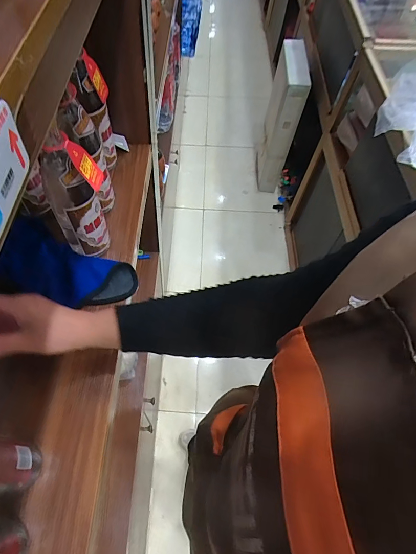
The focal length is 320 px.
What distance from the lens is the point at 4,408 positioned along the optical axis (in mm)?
377

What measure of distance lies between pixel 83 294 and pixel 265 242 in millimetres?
1404

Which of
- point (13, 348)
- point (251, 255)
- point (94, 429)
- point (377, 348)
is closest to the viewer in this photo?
point (377, 348)

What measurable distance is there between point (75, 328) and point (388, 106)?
1.001 meters

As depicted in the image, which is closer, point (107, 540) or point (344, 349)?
point (344, 349)

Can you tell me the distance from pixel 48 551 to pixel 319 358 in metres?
0.370

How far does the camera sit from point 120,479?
63.4cm

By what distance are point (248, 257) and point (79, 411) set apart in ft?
4.606

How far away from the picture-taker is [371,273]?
0.670 feet

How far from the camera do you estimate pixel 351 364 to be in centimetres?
19.6

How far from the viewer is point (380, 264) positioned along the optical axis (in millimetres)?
203

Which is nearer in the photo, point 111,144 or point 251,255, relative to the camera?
point 111,144

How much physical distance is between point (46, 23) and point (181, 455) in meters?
1.256

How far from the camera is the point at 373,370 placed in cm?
18.6

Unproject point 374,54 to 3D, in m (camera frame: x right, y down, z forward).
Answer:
(0.537, -0.721, 1.193)

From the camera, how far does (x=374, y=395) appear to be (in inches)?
7.09

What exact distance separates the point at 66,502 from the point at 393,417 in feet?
1.225

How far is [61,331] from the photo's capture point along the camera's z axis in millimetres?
347

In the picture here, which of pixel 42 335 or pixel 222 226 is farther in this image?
pixel 222 226

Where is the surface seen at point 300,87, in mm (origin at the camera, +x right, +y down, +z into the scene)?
(414, -867, 1630)

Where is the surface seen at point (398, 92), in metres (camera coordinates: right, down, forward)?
(0.501, -0.485, 0.964)

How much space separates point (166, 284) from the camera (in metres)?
1.583

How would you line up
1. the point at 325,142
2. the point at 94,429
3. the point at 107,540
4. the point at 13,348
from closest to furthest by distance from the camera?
1. the point at 13,348
2. the point at 94,429
3. the point at 107,540
4. the point at 325,142
